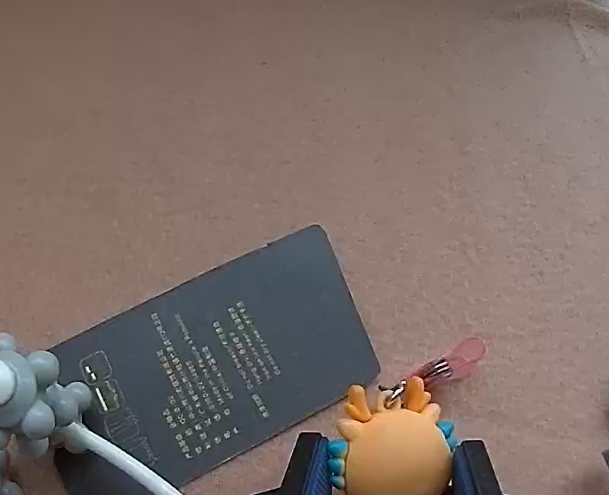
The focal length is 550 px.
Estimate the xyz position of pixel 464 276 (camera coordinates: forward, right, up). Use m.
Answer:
(0.175, 0.052, -0.009)

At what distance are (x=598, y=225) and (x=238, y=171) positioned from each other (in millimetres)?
143

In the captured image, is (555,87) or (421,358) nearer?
(421,358)

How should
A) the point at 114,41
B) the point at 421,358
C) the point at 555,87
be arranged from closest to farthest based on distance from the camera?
the point at 421,358 → the point at 114,41 → the point at 555,87

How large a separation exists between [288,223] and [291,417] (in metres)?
0.06

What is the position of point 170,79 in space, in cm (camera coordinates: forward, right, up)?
(19.9, -5.2, 6.4)

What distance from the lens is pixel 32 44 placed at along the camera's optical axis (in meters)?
0.20

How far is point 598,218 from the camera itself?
20.2 centimetres

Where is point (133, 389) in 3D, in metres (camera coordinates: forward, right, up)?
(0.138, -0.047, -0.036)

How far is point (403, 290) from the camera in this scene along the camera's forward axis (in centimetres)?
16.8

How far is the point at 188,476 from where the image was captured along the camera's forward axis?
0.13 metres

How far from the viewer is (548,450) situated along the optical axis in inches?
5.79

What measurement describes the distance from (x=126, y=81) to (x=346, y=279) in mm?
114

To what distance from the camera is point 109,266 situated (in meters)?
0.16

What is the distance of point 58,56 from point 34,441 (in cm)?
16.0

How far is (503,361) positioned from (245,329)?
0.264 feet

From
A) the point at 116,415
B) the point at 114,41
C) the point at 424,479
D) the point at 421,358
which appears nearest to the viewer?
the point at 424,479

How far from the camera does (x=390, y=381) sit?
152 mm

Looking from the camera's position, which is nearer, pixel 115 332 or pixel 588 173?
pixel 115 332

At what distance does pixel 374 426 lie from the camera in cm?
11.4

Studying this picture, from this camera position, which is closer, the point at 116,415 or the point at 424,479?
the point at 424,479

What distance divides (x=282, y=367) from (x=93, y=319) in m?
0.06

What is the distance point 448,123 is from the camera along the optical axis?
0.21 meters
